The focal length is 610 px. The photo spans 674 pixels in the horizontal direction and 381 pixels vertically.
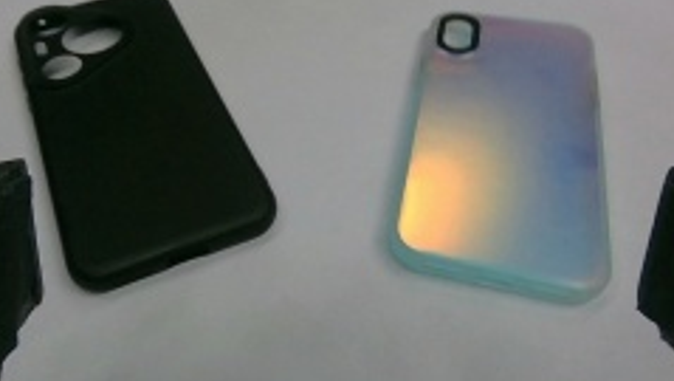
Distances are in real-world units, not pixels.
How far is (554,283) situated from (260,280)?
0.10 metres

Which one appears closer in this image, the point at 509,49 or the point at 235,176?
the point at 235,176

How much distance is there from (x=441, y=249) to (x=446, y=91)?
0.09 meters

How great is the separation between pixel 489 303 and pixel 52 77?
0.20 meters

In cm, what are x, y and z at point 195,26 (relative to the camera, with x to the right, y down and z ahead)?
(-7.1, -8.3, 30.1)

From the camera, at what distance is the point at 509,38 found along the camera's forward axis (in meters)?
0.30

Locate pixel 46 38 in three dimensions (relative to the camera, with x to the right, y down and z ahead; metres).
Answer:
(-0.138, -0.072, 0.276)

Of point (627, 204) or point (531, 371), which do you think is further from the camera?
point (627, 204)

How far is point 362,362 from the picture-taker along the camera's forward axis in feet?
0.65

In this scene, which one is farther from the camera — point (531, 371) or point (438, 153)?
point (438, 153)

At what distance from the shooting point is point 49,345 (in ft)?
0.64

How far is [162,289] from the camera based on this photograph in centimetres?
21.0

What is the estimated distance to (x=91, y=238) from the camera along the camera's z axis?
0.21m

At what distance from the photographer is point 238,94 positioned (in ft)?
0.89

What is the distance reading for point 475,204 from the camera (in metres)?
0.24

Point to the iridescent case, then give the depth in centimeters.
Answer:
(506, 156), 25.4 centimeters

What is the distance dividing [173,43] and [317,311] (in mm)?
146

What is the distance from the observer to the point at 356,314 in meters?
0.21
